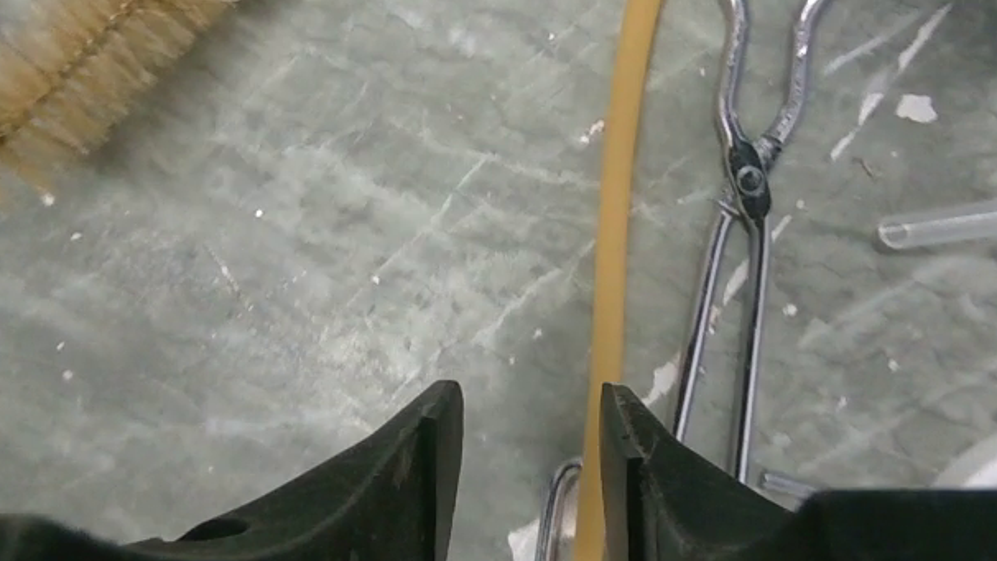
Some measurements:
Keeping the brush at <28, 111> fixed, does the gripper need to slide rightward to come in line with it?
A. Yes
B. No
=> B
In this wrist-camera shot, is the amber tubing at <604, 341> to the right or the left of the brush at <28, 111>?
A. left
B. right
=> B
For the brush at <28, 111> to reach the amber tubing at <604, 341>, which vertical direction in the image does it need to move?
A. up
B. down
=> B
